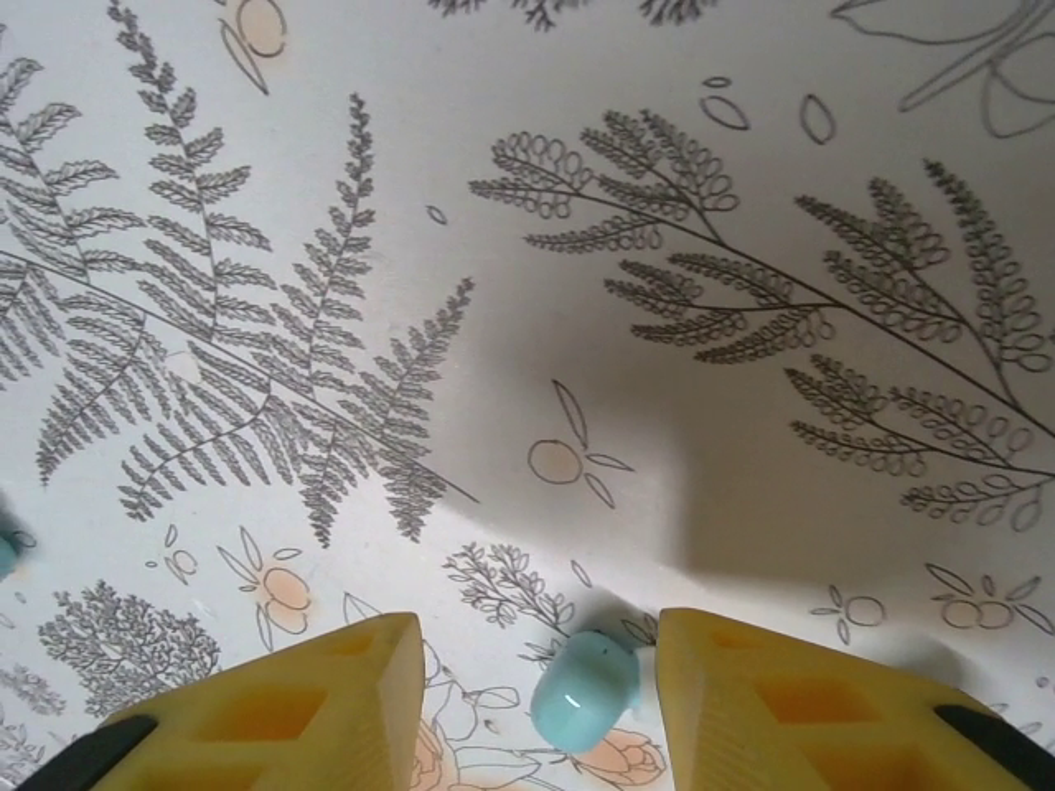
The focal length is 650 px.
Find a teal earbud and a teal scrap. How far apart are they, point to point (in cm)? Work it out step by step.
Teal earbud: at (586, 689), depth: about 10.5 cm
Teal scrap: at (9, 552), depth: about 14.5 cm
Gap in the image plane: about 12.9 cm
Depth gap = 14.5 - 10.5 = 4.0 cm
Distance = sqrt(gap in the image plane^2 + depth gap^2) = sqrt(12.9^2 + 4.0^2) = 13.5 cm
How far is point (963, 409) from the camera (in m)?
0.082
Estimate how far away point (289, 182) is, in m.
0.093
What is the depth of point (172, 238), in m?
0.103
